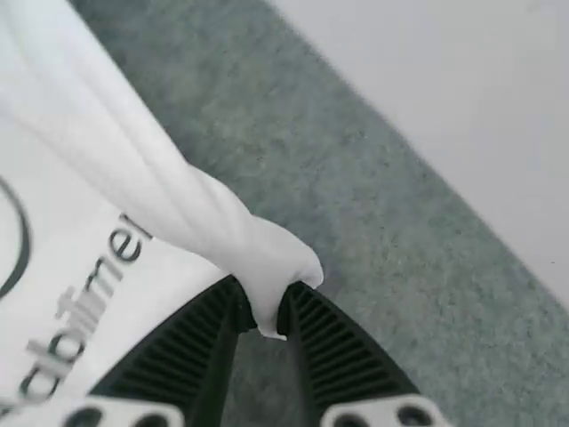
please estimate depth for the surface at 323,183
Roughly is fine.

around 28 centimetres

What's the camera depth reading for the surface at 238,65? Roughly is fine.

around 26 centimetres

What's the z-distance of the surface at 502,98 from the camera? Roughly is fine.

around 28 centimetres

